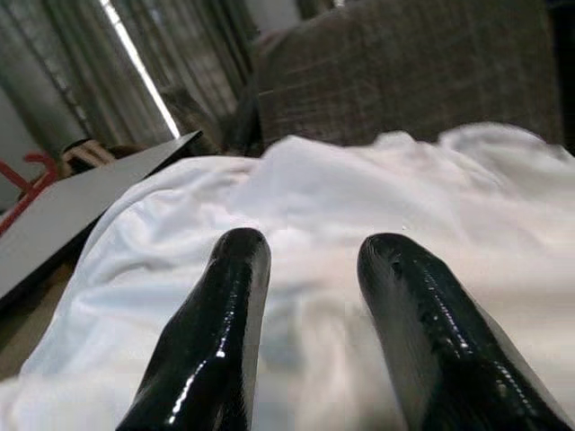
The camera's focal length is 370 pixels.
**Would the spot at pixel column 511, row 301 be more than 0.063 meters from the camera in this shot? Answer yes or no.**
Yes

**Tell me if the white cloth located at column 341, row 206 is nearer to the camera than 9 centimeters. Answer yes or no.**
No

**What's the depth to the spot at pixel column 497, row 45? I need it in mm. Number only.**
388

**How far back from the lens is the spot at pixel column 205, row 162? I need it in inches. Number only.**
12

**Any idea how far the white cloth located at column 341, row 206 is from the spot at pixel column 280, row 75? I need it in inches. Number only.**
15

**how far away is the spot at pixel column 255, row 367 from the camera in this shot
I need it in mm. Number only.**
80

